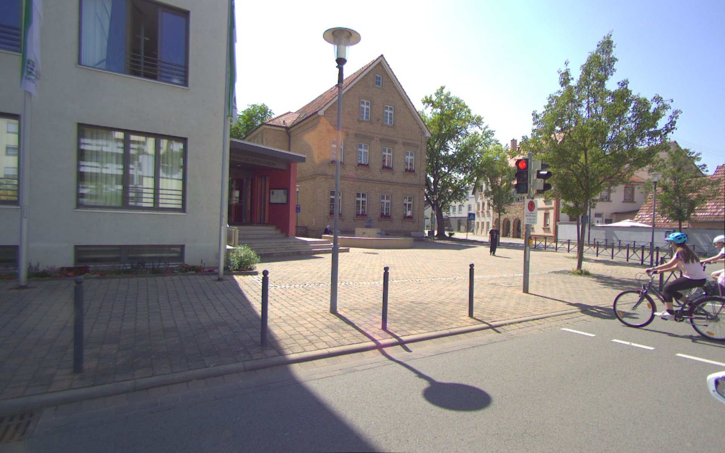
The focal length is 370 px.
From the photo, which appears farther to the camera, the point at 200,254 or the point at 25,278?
the point at 200,254

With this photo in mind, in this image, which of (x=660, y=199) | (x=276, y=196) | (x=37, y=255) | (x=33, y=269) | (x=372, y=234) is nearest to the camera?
(x=33, y=269)

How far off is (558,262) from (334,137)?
1444cm

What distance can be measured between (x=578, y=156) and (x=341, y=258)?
9368 millimetres

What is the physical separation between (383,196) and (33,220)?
26904 mm

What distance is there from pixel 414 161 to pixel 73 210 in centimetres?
2924

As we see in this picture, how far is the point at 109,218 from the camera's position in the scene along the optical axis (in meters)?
9.15

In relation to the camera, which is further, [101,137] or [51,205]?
[101,137]

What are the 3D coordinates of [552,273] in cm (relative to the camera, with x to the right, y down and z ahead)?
(632, 142, 1256)

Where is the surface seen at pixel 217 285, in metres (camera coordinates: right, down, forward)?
(-3.05, 1.12, 7.65)

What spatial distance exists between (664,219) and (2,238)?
4487 centimetres

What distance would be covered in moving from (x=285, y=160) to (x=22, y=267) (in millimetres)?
11753

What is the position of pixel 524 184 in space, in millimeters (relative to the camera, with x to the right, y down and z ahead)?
(3735, -1002, 8734)

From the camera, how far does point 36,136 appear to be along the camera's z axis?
837cm

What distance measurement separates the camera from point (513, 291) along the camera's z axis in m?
8.72

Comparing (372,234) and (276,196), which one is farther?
(372,234)

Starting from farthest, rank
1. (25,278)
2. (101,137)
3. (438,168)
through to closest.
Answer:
(438,168)
(101,137)
(25,278)

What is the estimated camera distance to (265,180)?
18.9 meters

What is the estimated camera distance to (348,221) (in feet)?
104

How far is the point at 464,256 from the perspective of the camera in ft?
56.9

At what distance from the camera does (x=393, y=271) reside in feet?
35.5

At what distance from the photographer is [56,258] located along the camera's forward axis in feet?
28.4

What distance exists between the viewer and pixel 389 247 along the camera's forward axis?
64.7 feet
